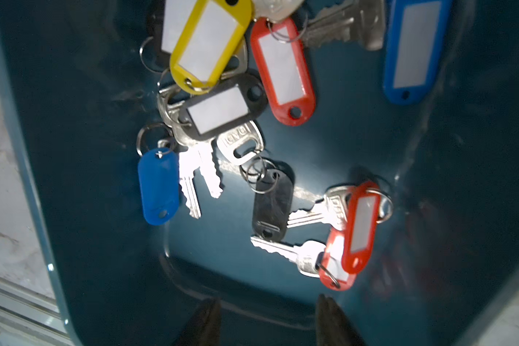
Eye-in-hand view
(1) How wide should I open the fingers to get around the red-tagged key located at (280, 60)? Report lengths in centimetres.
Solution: Approx. 2.2 cm
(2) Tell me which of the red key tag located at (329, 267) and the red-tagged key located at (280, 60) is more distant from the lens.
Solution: The red key tag
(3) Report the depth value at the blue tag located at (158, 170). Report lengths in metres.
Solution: Approx. 0.137 m
